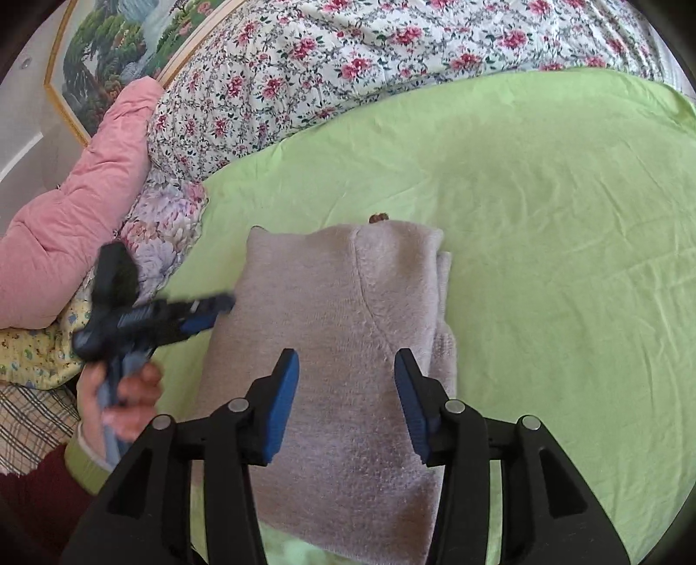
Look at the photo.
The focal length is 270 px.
(1) Which of the two, the spot at pixel x=421, y=142 or the spot at pixel x=437, y=436, is further from the camera?
Solution: the spot at pixel x=421, y=142
(2) Guess how far the spot at pixel x=226, y=230 is from the lens. Use centimeters.
Solution: 52.2 cm
(3) How far does the camera sit from the spot at pixel x=448, y=120 (centimeters)?
Solution: 32.7 cm
(4) What depth does the camera see the spot at pixel x=556, y=408 at (centimeters)?
Solution: 10.7 cm
(5) Give the depth of the spot at pixel x=473, y=284 relative to the camera. Use centimeters.
Solution: 19.8 cm
(6) Less than 25 cm between the lens and the spot at pixel x=511, y=365?
Solution: yes
